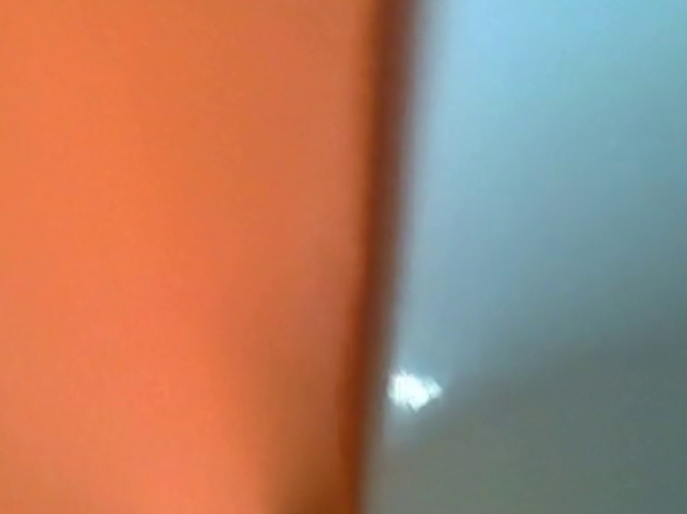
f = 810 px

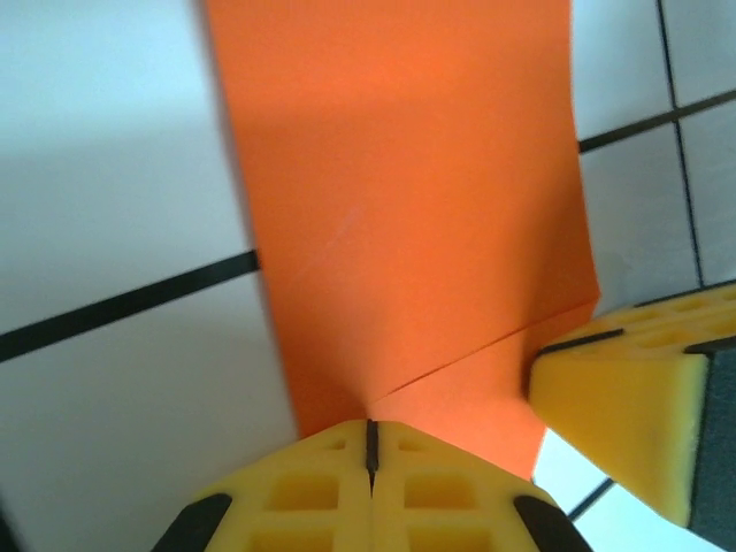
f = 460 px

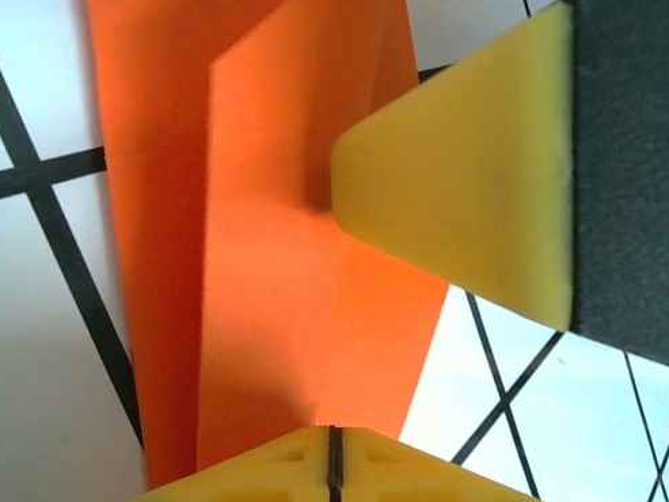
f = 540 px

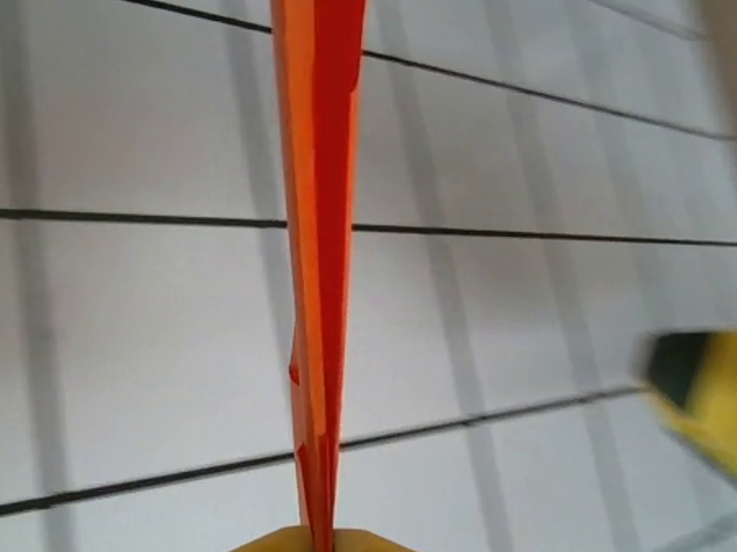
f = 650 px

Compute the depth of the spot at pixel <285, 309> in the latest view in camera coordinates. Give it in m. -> Roughly 0.276 m.
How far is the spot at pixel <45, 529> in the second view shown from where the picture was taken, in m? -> Close to 0.070 m.
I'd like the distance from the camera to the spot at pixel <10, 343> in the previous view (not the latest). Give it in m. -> It's 0.077 m away.
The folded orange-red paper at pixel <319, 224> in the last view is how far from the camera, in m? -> Around 0.079 m.
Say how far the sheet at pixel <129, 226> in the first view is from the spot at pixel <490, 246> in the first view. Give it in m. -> ~0.046 m
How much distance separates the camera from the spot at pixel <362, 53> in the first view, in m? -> It's about 0.072 m away.
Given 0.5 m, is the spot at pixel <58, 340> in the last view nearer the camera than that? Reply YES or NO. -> YES
